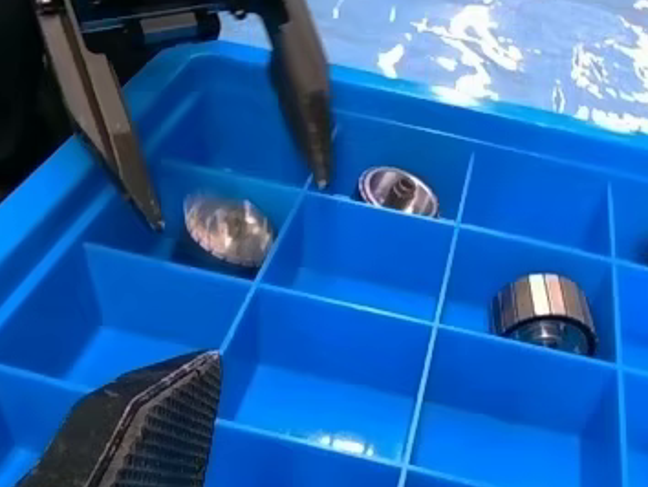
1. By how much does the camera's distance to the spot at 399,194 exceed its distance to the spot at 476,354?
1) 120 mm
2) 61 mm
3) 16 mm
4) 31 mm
2)
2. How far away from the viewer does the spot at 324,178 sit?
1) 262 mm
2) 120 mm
1)
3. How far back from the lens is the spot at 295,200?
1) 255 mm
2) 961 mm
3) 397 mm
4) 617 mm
1)
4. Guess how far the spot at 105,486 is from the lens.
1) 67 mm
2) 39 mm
1)
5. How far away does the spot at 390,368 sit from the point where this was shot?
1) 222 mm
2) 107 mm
1)
